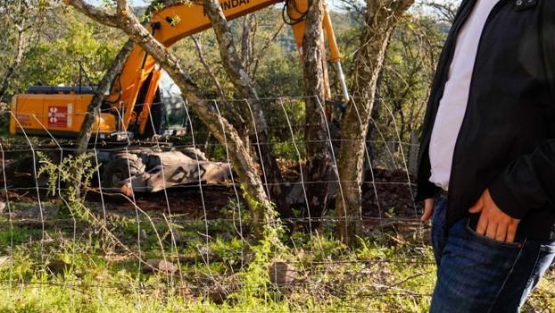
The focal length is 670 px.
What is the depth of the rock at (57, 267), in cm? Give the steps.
Opposite edges: (45, 267), (71, 267)
Actual span ~ 20.0 cm
Apparent span = 71 - 45 = 26 px
Depth = focal length * actual span / apparent span = 670 * 20.0 / 26 = 515.4 cm
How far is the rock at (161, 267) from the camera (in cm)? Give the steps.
Opposite edges: (145, 264), (177, 268)
Actual span ~ 25.6 cm
Apparent span = sqrt((177 - 145)**2 + (268 - 264)**2) = 32 px
Depth = focal length * actual span / apparent span = 670 * 25.6 / 32 = 536.0 cm
